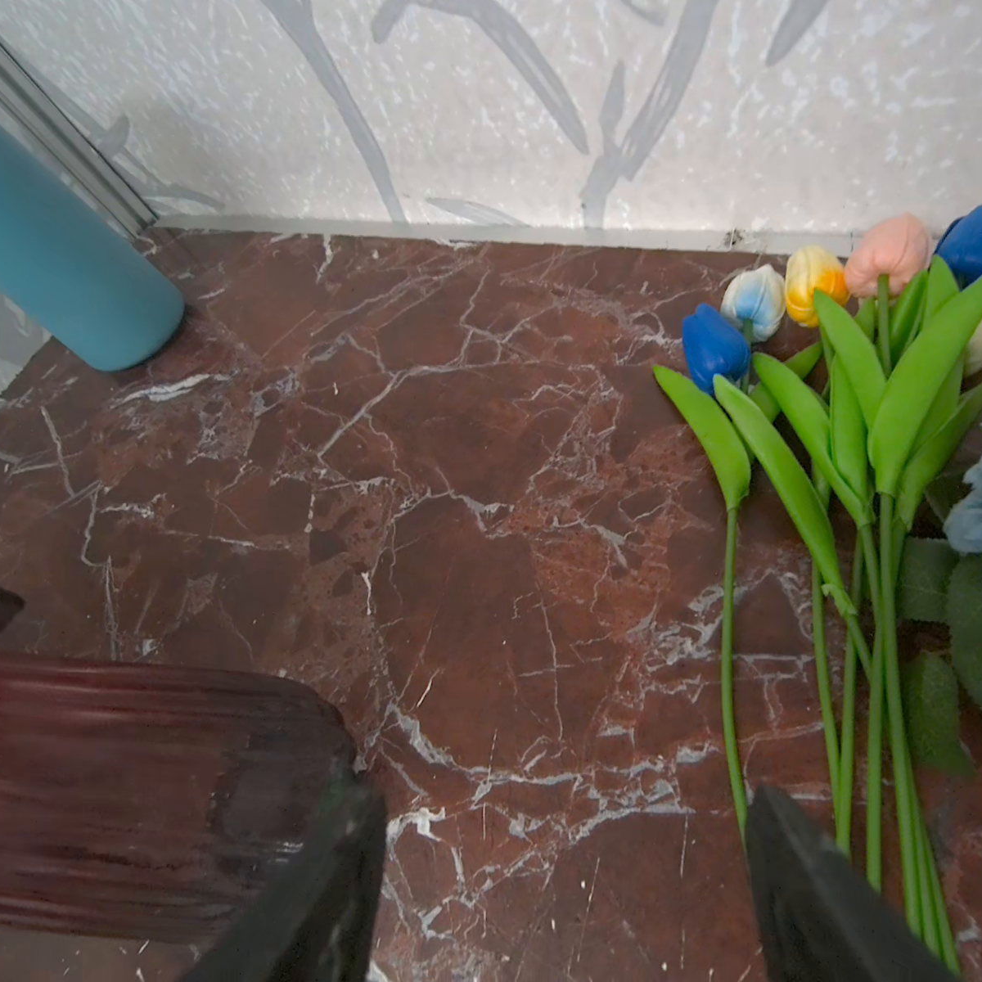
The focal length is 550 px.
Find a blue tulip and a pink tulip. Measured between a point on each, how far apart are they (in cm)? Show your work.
Blue tulip: at (713, 342), depth ≈ 29.8 cm
Pink tulip: at (894, 250), depth ≈ 27.5 cm
Offset across the image ≈ 9.2 cm
Depth offset = 29.8 − 27.5 = 2.3 cm
Distance = √(offset across the image² + depth offset²) = √(9.2² + 2.3²) = 9.5 cm
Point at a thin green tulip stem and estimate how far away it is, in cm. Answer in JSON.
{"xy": [730, 557], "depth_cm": 27.0}
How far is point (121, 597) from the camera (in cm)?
37.9
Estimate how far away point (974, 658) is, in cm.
20.9
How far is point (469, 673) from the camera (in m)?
0.293
